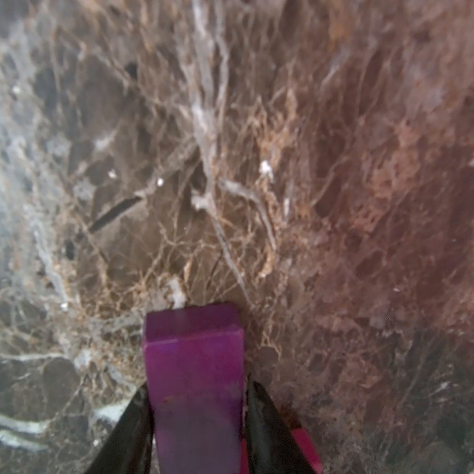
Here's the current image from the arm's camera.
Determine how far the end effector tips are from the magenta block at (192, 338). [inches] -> 1.3 inches.
